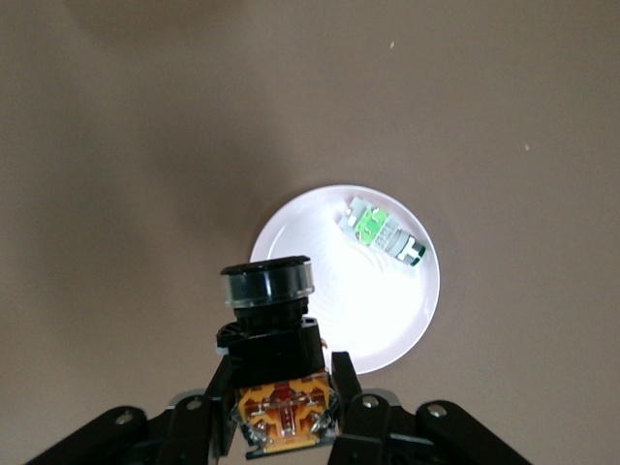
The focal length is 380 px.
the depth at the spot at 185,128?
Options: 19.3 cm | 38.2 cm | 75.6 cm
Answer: 38.2 cm
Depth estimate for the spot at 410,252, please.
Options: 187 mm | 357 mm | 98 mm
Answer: 357 mm
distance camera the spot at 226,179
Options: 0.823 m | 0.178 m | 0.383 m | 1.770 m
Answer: 0.383 m
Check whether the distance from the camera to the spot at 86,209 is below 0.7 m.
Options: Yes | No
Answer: Yes
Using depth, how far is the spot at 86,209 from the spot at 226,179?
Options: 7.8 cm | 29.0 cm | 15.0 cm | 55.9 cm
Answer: 15.0 cm
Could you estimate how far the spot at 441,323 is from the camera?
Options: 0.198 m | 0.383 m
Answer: 0.383 m
